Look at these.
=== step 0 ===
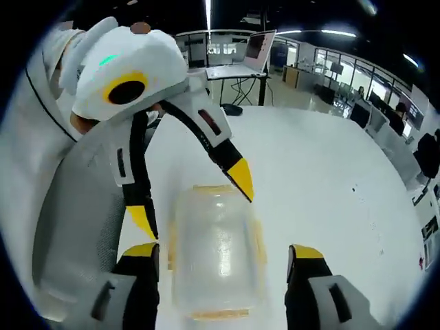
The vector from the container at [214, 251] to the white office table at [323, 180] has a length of 12.3 inches.
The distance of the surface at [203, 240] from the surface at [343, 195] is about 13.9 inches.
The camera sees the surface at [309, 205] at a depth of 10.4 inches.
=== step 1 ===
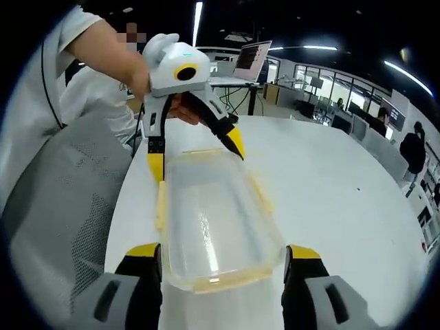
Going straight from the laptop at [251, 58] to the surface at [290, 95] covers 180.8 inches.
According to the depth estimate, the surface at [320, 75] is 137.5 inches from the camera.
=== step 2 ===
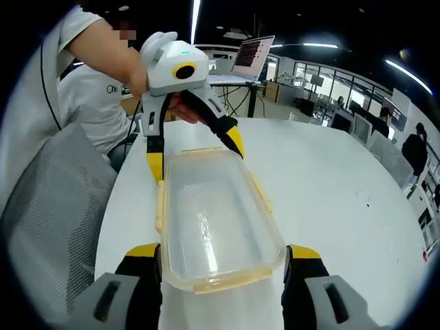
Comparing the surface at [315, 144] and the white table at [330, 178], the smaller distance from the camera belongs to the white table at [330, 178].
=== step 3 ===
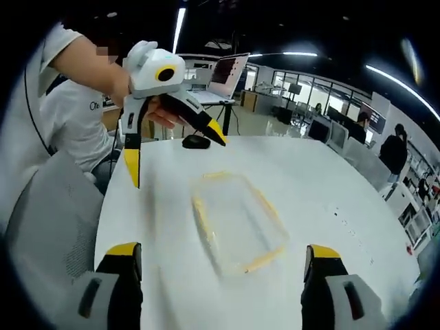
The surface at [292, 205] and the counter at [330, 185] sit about 9.6 inches from each other.
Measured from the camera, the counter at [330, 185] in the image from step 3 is 16.7 inches away.
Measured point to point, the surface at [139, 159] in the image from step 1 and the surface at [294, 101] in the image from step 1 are 210.0 inches apart.
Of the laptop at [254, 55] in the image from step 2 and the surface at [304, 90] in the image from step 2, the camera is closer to the laptop at [254, 55] in the image from step 2.
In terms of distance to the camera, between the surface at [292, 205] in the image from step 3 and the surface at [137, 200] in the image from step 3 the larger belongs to the surface at [292, 205] in the image from step 3.
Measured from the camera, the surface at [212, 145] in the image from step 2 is 14.5 inches away.
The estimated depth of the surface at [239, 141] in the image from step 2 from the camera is 8.3 inches.
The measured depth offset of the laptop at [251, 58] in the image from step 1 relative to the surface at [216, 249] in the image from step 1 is 16.3 inches.
